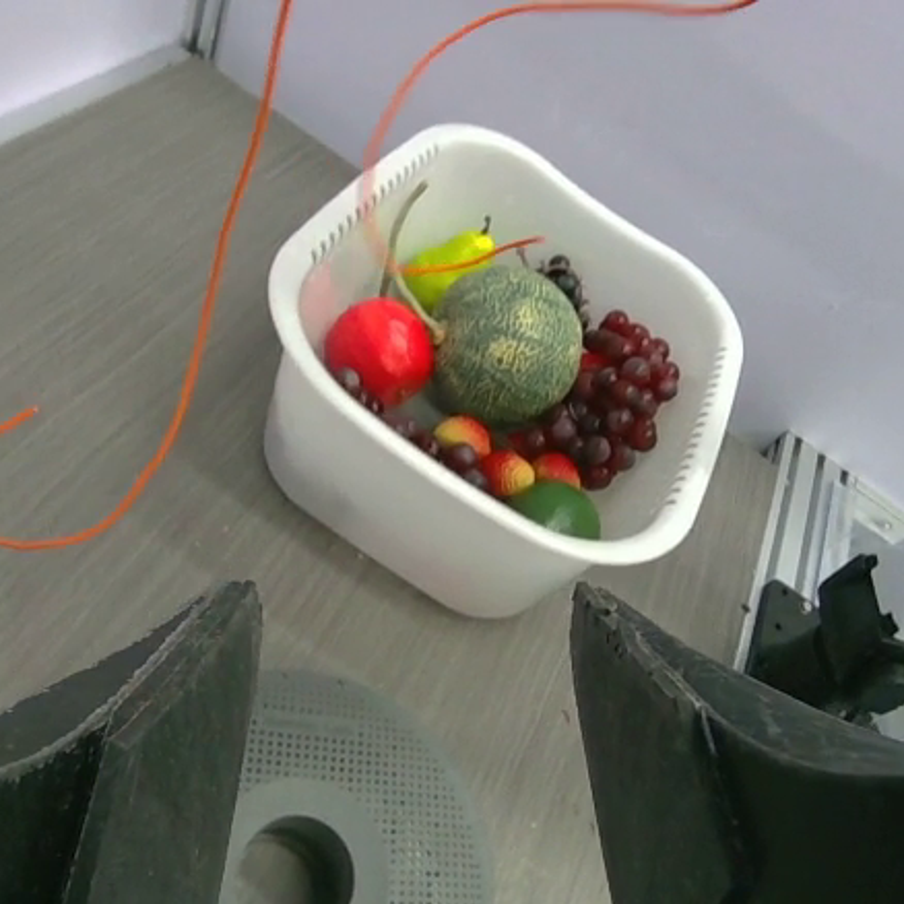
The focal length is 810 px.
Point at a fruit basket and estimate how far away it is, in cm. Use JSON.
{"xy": [384, 496], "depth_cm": 47.8}
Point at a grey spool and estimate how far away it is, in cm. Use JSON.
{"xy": [339, 762], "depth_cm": 40.3}
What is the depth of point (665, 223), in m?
0.753
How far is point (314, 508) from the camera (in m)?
0.535
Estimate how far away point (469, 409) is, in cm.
60.1
